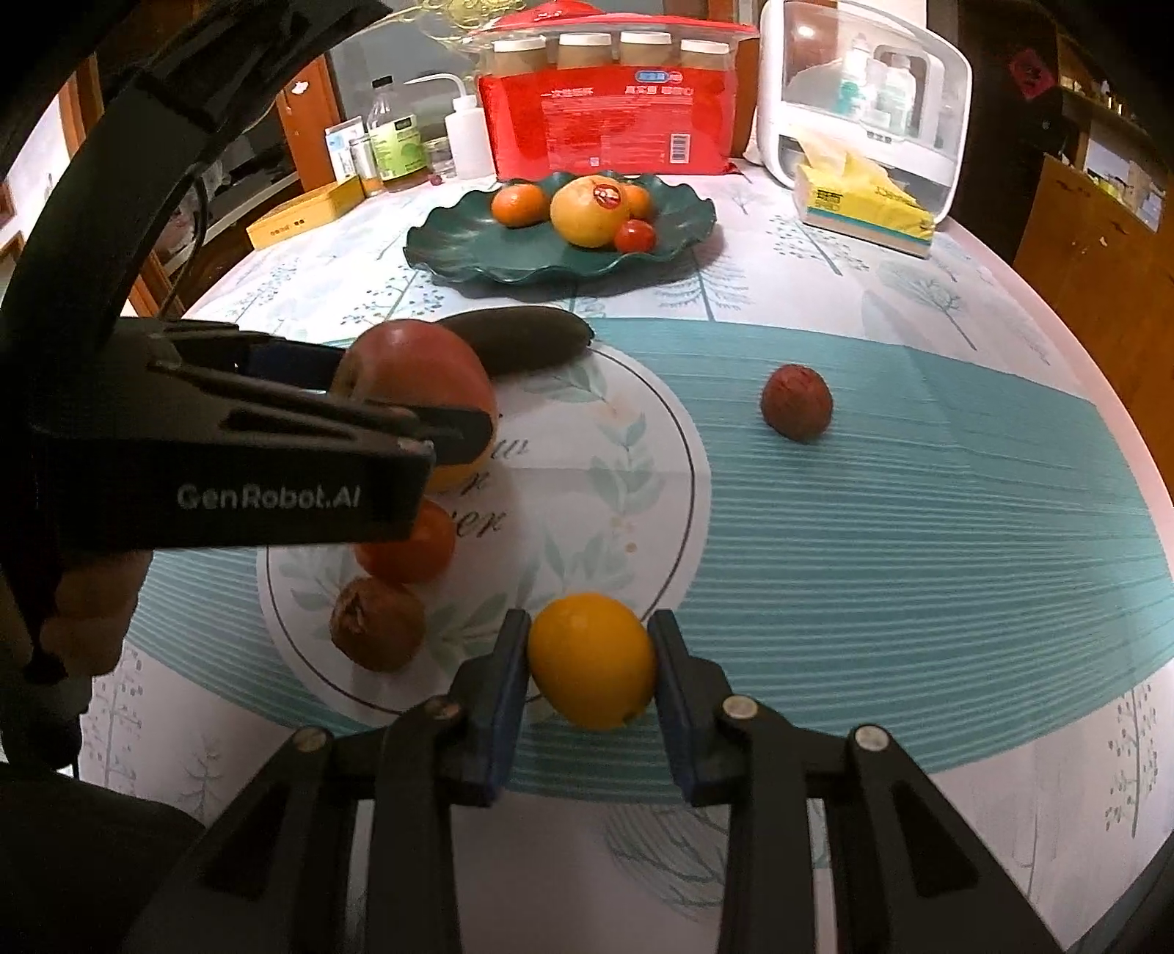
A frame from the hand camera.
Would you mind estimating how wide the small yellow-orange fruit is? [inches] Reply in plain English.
The width across the small yellow-orange fruit works out to 1.2 inches.
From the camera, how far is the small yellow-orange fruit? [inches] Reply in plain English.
The small yellow-orange fruit lies at roughly 3.8 inches from the camera.
